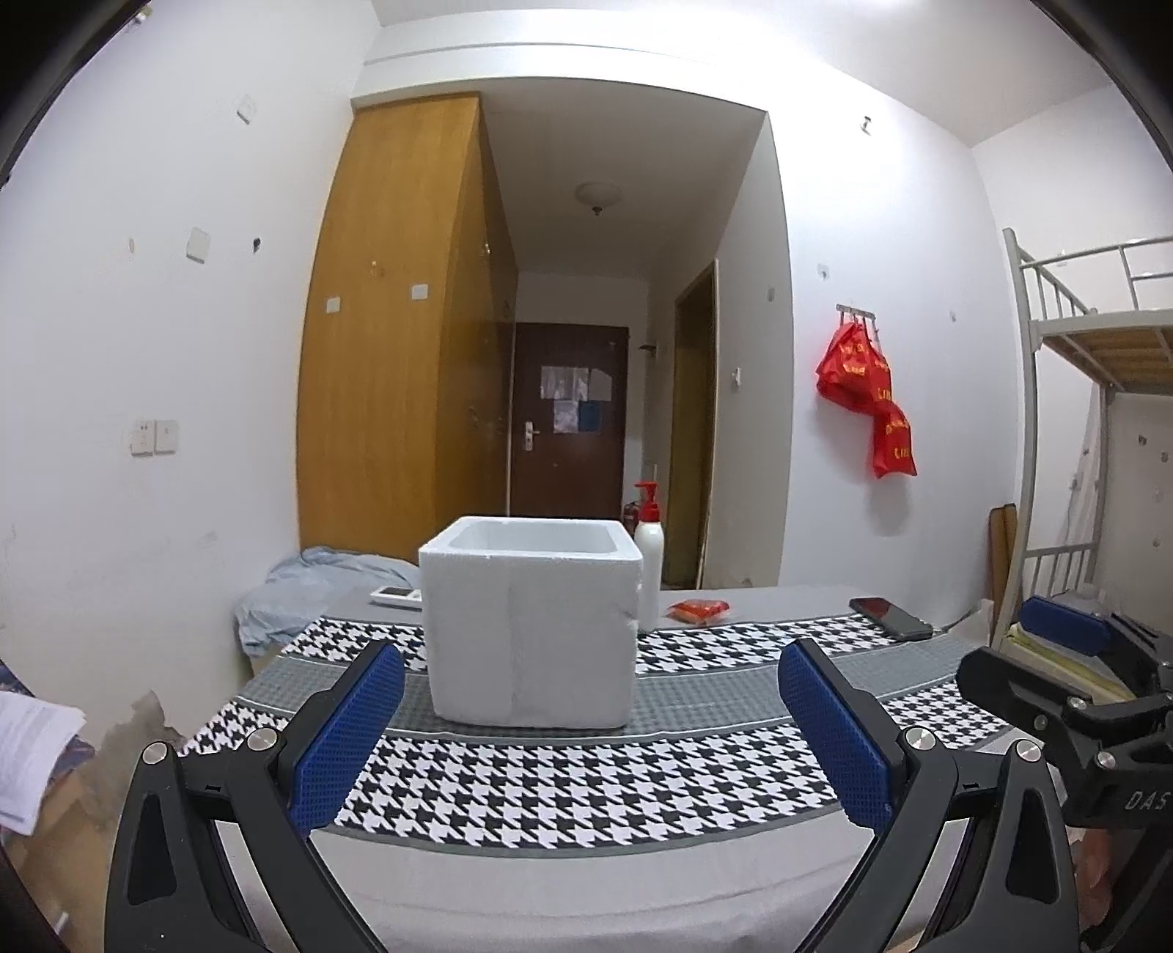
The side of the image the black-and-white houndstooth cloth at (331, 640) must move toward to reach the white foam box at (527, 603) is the right.
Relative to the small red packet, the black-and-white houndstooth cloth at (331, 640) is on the left in the image.
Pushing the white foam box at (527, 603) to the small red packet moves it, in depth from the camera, farther
